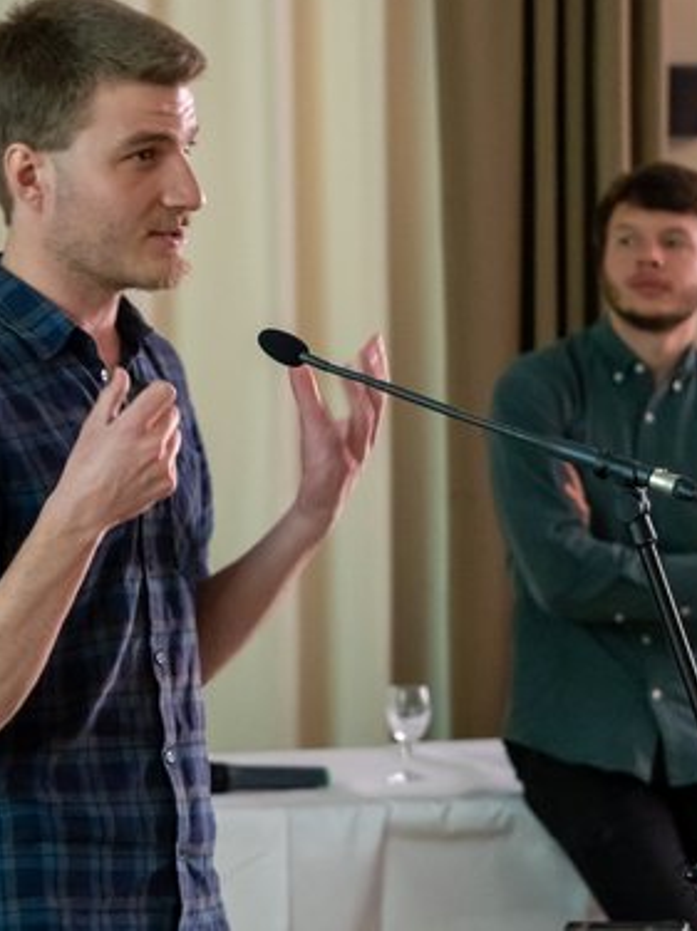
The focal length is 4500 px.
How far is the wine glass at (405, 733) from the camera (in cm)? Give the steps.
Endpoints: (408, 683), (408, 783)
True span ≈ 14.8 cm
Span in the image = 783 − 683 = 100 px
Distance = focal length × true span ÷ span in the image = 4500 × 14.8 ÷ 100 = 666.0 cm
